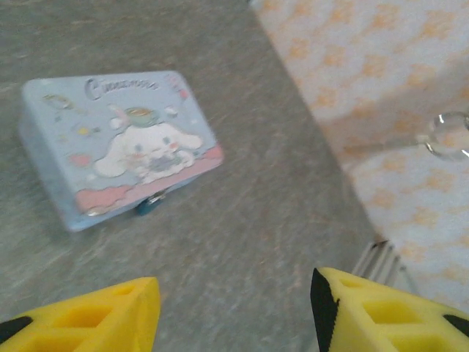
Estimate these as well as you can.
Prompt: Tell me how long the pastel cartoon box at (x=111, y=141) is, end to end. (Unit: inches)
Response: 7.2

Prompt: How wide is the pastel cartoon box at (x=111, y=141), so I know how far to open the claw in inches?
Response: 5.1

